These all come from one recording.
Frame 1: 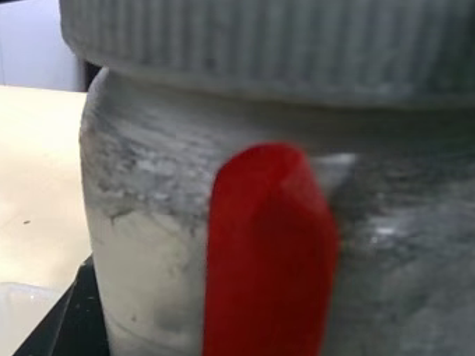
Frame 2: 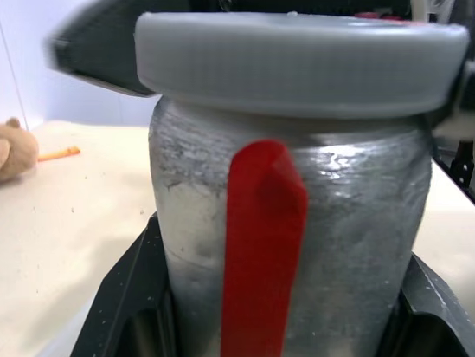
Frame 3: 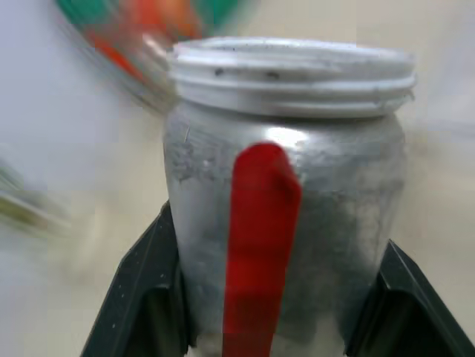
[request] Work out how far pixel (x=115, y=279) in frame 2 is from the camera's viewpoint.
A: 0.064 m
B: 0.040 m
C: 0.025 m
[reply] A
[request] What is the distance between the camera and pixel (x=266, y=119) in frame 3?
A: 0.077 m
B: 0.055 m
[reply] B
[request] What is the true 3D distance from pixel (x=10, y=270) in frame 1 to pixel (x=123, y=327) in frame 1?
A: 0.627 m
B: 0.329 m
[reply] B
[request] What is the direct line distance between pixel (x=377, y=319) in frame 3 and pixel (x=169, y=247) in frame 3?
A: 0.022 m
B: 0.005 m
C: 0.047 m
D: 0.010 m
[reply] C
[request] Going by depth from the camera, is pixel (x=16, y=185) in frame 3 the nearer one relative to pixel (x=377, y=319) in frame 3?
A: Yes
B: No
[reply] B
